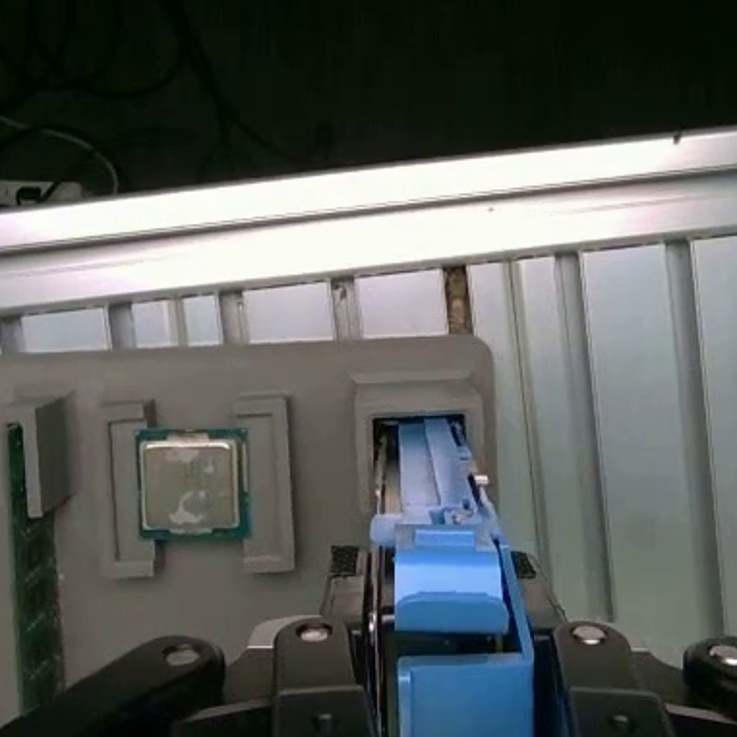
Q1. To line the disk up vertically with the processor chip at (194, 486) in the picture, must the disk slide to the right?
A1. No

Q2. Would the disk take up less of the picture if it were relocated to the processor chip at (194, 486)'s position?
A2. Yes

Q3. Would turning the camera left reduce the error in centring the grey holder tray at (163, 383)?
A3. Yes

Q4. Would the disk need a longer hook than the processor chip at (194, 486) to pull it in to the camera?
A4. No

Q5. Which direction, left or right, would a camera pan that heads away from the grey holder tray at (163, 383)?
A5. Right

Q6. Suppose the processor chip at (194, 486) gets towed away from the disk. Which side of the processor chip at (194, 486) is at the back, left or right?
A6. Right

